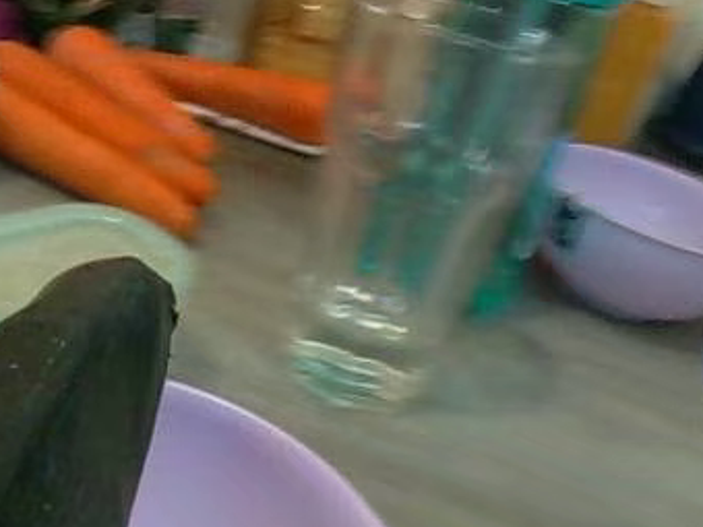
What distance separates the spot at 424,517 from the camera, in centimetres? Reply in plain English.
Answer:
I'd estimate 27.6 cm.
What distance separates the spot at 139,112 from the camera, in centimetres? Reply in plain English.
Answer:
I'd estimate 43.9 cm.
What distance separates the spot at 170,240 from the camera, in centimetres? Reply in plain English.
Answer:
I'd estimate 29.9 cm.
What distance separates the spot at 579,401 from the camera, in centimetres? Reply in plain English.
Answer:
I'd estimate 36.4 cm.
